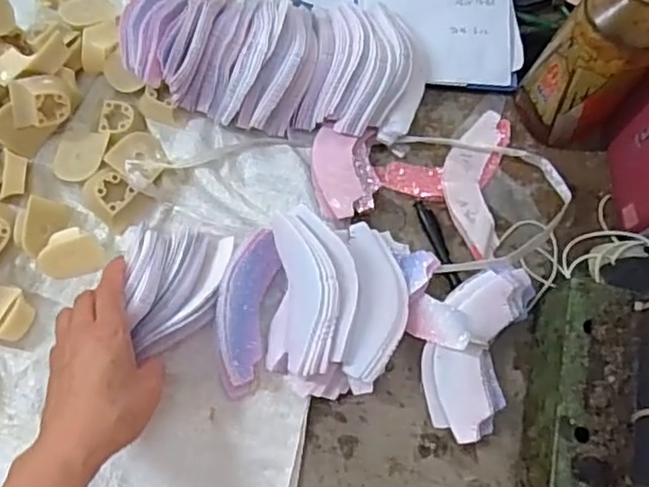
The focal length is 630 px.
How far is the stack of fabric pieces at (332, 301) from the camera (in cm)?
47.2
